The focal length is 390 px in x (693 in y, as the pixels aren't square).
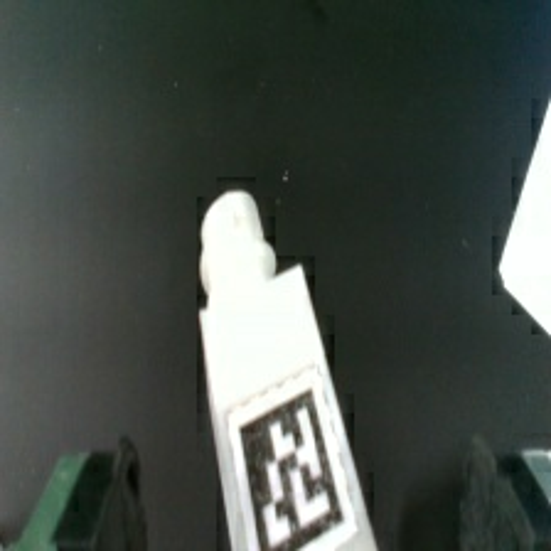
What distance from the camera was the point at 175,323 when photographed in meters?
0.139

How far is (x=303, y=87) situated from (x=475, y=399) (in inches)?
4.15

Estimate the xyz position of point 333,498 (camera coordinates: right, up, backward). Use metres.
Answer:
(0.013, -0.031, -0.094)

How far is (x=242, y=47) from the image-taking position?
7.50 inches

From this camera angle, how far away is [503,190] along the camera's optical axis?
0.172 m

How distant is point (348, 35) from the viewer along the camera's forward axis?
200 mm

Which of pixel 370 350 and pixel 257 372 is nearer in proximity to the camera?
pixel 257 372

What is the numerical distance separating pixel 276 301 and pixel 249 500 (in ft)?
0.105

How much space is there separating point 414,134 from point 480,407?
0.076 meters

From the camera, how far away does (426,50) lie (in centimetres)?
20.0

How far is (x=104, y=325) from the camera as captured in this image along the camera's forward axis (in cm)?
13.7

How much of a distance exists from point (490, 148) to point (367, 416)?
10.1 centimetres

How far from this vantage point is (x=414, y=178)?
0.170m

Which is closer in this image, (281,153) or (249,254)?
(249,254)

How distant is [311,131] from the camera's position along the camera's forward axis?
6.90 inches

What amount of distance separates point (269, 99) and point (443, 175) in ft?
0.264

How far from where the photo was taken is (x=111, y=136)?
6.51 inches

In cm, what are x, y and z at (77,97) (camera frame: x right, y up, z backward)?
(-8.9, 4.3, -17.2)

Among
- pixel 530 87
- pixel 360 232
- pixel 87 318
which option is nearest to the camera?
pixel 87 318

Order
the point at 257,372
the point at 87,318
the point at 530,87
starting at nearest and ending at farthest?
1. the point at 257,372
2. the point at 87,318
3. the point at 530,87

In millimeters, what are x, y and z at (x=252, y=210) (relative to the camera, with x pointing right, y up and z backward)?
(-9, 11, -130)

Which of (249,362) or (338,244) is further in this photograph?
(338,244)

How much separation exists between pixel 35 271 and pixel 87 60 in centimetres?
6.7
